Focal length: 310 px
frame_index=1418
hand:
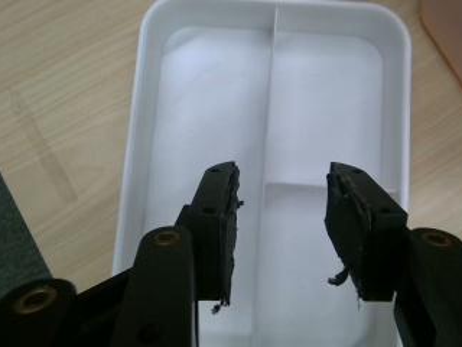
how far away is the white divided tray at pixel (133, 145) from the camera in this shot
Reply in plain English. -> Measured from the camera, the white divided tray at pixel (133, 145) is 18.5 centimetres away.
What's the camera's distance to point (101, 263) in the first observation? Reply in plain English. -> The estimated depth of point (101, 263) in the first observation from the camera is 20.5 centimetres.
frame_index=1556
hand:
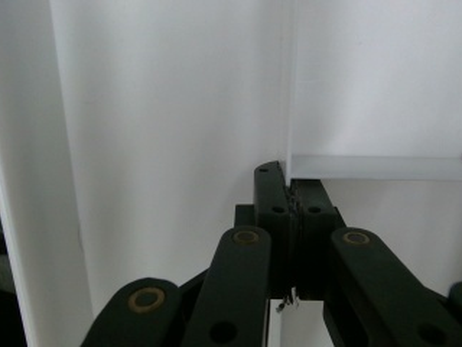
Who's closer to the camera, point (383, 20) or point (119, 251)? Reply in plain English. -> When point (383, 20) and point (119, 251) are compared by distance to the camera, the closer is point (383, 20).
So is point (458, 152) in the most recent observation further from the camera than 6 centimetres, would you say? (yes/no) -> Yes.
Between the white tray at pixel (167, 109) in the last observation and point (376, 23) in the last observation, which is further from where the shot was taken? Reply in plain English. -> Looking at point (376, 23) in the last observation and the white tray at pixel (167, 109) in the last observation, the one further back is the white tray at pixel (167, 109) in the last observation.
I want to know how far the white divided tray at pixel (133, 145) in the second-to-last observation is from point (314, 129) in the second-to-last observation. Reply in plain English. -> A string stretched from the white divided tray at pixel (133, 145) in the second-to-last observation to point (314, 129) in the second-to-last observation would measure 11.1 centimetres.
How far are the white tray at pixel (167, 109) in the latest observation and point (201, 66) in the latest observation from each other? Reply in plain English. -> The white tray at pixel (167, 109) in the latest observation and point (201, 66) in the latest observation sit about 2.8 centimetres from each other.
